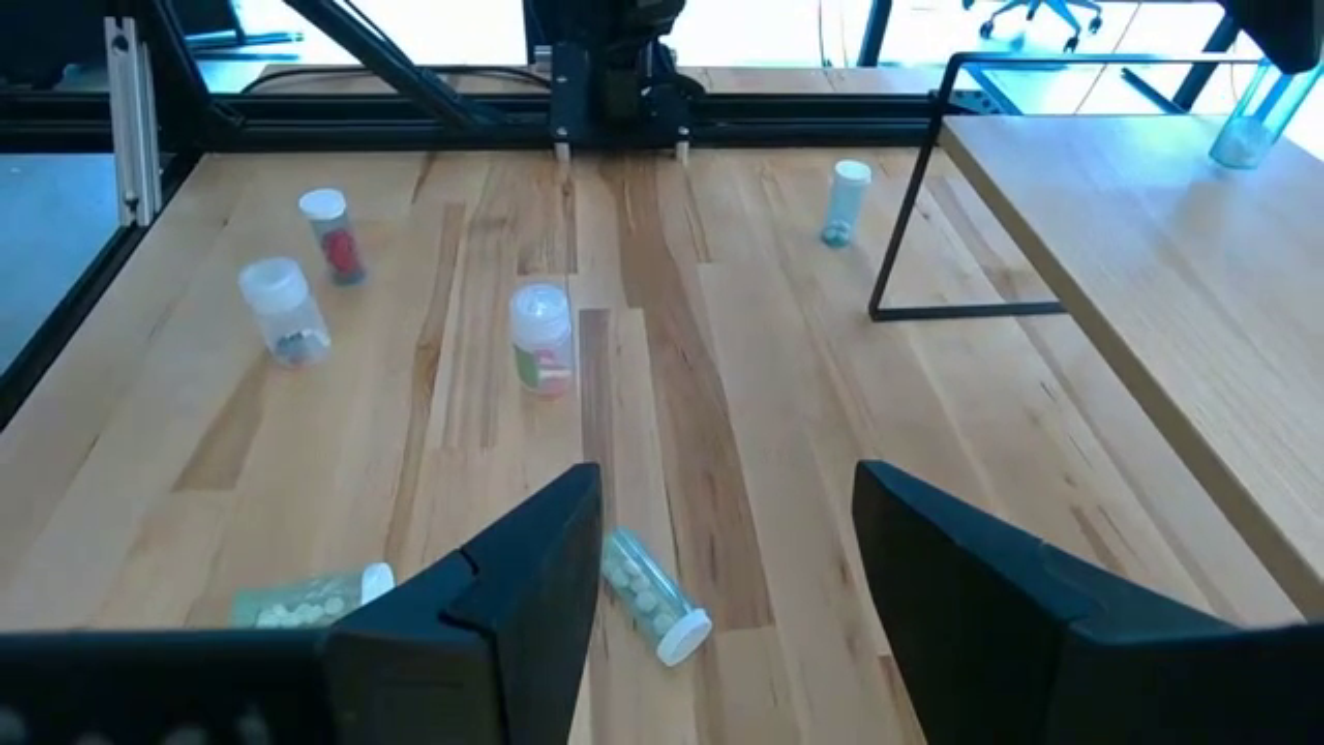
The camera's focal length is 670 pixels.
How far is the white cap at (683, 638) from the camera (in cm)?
28.3
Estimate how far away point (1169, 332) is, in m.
0.252
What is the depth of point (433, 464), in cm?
36.4
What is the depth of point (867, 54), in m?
2.546
